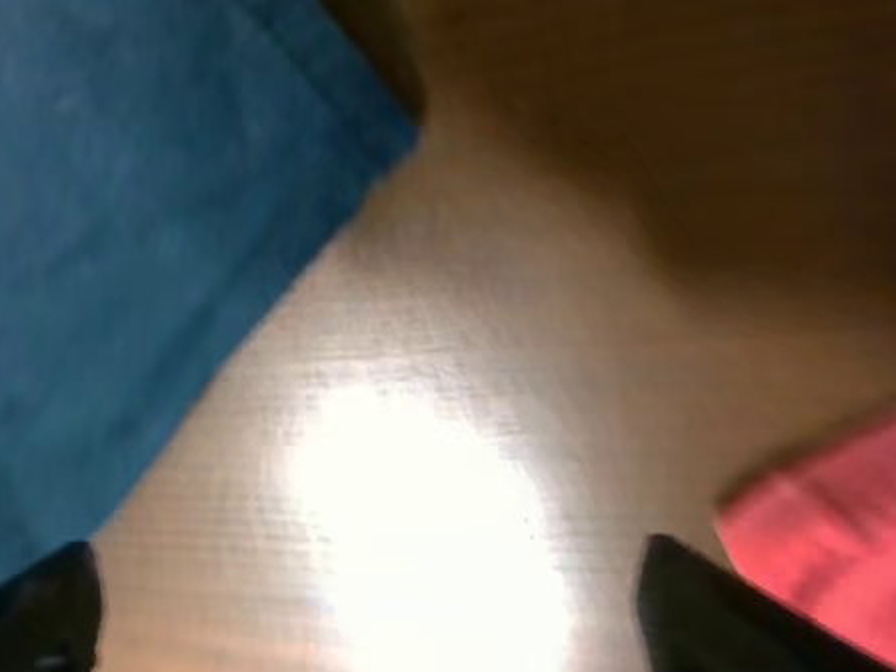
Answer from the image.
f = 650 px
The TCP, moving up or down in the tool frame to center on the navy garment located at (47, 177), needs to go 4.5 centimetres up.
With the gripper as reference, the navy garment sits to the left.
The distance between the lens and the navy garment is 16.0 centimetres.
